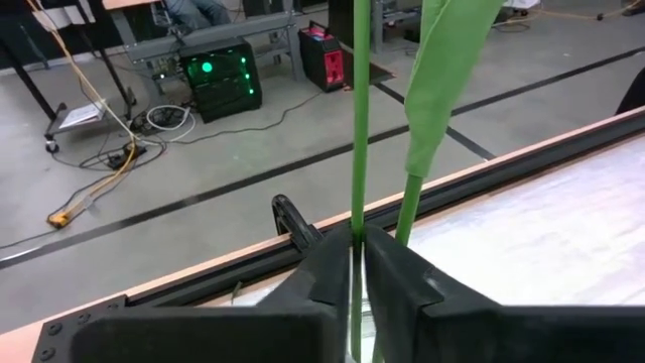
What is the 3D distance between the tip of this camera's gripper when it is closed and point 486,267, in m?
0.23

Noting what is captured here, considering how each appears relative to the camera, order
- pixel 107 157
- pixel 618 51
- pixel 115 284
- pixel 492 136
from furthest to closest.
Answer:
pixel 618 51 > pixel 107 157 > pixel 492 136 > pixel 115 284

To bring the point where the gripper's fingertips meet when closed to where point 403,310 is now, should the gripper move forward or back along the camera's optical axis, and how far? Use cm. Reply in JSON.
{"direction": "back", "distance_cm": 4.4}

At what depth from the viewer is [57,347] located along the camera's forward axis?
0.24 metres

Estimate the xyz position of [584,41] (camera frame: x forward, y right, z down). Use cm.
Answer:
(286.8, 229.3, -126.9)

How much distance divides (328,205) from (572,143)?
125.5 cm

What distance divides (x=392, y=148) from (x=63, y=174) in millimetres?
2081

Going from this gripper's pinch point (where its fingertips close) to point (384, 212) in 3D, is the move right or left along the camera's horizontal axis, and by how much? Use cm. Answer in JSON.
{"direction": "right", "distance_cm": 5.0}

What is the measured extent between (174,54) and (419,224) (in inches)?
95.86

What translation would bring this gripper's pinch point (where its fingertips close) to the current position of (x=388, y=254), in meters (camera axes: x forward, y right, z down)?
(-0.028, 0.005, -0.002)

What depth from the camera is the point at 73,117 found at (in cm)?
241.6

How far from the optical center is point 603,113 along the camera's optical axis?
199.8 centimetres

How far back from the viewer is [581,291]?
0.26 m

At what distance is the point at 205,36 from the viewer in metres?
2.27

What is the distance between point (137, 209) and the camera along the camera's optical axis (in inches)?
68.11

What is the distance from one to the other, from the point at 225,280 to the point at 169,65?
2605 millimetres

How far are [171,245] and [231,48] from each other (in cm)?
145.3

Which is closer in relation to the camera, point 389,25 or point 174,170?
point 174,170

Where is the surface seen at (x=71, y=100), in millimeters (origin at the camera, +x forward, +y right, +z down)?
(2840, -2243, -742)

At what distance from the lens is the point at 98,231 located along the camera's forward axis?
1630 millimetres

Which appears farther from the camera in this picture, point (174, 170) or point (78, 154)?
point (78, 154)

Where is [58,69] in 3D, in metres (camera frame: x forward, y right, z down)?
(3.610, -2.987, -1.293)

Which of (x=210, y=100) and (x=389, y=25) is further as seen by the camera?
(x=389, y=25)

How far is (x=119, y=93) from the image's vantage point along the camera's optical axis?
114.18 inches

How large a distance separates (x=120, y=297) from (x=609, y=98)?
2.83 metres

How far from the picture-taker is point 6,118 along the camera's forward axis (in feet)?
9.38

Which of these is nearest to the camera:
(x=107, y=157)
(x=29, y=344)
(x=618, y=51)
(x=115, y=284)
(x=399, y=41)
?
(x=29, y=344)
